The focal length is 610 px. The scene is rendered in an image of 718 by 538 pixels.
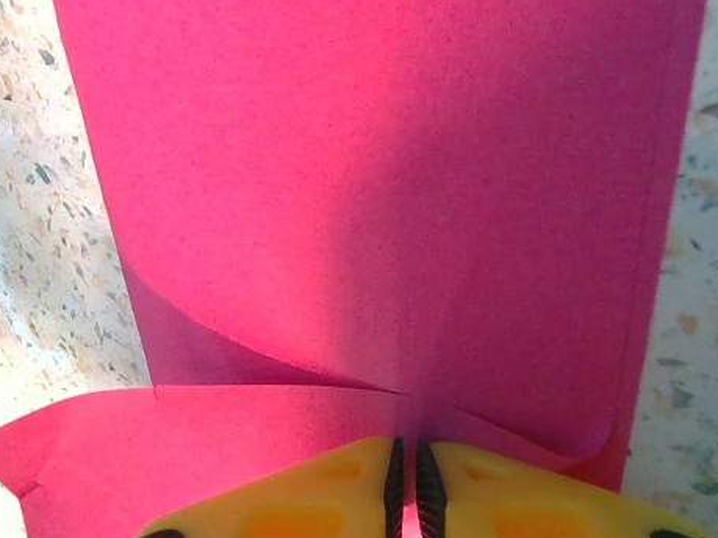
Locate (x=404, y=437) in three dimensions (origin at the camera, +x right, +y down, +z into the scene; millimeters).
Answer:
(7, 26, 94)

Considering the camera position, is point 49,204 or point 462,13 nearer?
point 462,13

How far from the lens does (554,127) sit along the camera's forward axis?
0.202ft

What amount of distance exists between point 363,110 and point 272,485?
4.7 cm

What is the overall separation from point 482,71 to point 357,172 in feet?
0.074

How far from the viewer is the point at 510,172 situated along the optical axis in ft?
0.218

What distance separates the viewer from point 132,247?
0.119 metres

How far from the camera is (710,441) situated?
0.065 metres

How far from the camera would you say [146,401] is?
0.138 metres

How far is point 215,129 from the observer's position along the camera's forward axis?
9.3cm

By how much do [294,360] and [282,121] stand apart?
0.040m

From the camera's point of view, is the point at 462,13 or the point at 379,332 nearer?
the point at 462,13

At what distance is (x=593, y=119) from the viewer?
0.193ft

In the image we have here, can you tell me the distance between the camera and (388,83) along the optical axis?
0.235ft

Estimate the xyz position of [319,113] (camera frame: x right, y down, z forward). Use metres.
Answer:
(-0.005, -0.020, 0.080)

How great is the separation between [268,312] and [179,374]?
3.6cm

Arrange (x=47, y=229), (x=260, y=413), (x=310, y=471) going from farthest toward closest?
(x=47, y=229)
(x=260, y=413)
(x=310, y=471)

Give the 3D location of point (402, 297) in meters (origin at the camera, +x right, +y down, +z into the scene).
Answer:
(0.006, 0.004, 0.083)

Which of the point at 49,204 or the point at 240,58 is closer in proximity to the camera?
the point at 240,58

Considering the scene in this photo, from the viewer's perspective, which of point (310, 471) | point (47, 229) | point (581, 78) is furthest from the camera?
point (47, 229)

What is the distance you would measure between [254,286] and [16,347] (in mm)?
108

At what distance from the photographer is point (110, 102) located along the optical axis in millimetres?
105
